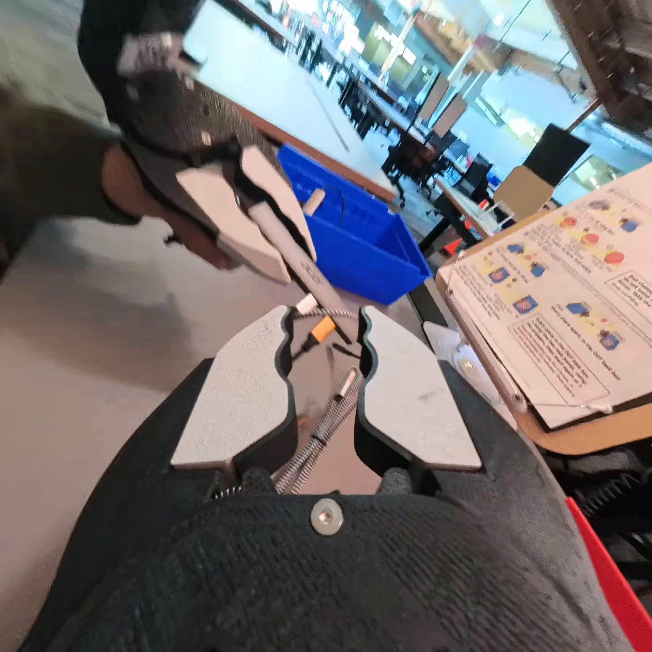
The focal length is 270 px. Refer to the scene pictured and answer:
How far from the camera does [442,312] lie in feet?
2.209

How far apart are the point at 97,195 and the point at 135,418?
0.175 meters

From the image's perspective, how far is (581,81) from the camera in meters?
4.914

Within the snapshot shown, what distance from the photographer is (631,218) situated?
0.397 m

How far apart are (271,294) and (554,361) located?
39.9 centimetres

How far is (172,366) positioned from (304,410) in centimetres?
14.1

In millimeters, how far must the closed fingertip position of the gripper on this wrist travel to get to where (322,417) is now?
191

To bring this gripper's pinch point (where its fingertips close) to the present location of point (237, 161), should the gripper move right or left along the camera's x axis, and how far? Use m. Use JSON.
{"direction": "left", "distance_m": 0.064}

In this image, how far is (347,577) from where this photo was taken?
0.043m

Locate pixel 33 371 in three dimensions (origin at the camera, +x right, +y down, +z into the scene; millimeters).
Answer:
(-217, 34, 203)

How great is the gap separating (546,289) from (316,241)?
0.349 metres

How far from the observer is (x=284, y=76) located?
1150mm

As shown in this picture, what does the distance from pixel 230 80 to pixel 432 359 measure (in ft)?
3.147

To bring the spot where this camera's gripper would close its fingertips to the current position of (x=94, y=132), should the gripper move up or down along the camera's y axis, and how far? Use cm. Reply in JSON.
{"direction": "up", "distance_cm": 12.5}

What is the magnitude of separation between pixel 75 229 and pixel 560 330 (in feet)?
1.987

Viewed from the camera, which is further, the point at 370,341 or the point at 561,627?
the point at 370,341

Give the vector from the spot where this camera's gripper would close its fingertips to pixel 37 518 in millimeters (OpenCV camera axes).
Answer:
(-173, 123, 19)

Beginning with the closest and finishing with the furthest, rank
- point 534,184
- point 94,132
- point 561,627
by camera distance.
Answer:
point 561,627, point 94,132, point 534,184

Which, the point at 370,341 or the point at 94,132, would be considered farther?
the point at 94,132

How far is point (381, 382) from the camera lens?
0.084 metres

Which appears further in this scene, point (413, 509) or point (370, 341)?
point (370, 341)

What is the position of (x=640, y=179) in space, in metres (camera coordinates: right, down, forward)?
(0.478, -0.223, 0.416)

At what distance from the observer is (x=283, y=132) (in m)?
0.714

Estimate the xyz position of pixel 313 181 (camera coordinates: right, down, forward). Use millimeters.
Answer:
(-23, -278, 528)

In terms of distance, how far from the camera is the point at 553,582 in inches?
1.80

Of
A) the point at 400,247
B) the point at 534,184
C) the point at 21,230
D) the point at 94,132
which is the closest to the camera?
the point at 94,132

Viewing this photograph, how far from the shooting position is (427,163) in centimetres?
345.2
